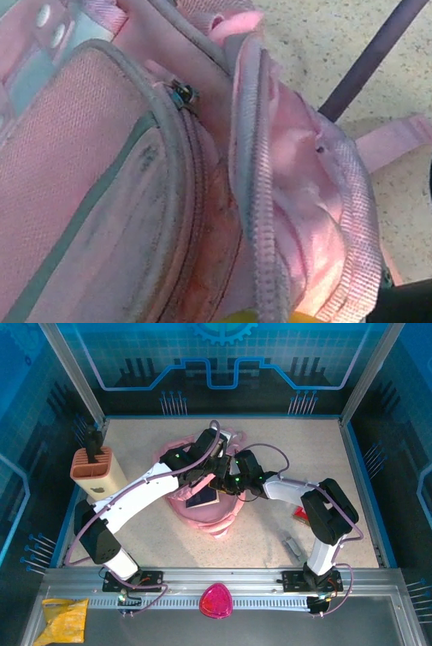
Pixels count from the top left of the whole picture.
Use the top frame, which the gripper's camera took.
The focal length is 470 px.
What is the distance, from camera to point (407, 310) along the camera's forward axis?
15.1 centimetres

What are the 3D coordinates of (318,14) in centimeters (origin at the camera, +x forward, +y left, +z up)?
(39.8, -8.9, 12.7)

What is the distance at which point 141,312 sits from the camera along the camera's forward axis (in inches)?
6.42

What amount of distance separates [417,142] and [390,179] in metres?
0.04

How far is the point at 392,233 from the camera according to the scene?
1.089ft

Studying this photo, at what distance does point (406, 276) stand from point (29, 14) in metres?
0.30

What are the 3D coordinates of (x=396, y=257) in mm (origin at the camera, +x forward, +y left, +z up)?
(327, -131, -70)

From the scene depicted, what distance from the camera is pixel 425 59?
37.8cm

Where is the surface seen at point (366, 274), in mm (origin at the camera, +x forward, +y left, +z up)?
(119, -39, -30)

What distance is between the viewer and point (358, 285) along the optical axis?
0.12 metres

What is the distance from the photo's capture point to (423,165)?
34.8 centimetres

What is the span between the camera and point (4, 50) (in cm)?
29.9

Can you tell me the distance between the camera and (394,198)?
0.34 m

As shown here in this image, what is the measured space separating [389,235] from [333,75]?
0.14 metres

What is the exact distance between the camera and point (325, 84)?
376mm
